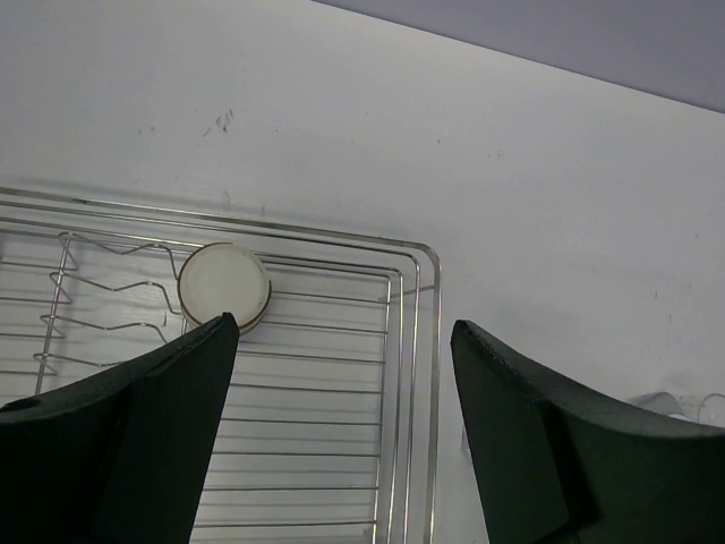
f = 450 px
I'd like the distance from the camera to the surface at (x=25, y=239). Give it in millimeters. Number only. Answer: 400
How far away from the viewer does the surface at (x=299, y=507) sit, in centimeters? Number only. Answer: 42
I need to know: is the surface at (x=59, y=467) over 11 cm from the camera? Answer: no
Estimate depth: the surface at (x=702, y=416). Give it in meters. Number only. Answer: 0.56
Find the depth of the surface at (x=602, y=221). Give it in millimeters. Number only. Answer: 572
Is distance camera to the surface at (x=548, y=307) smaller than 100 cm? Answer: yes
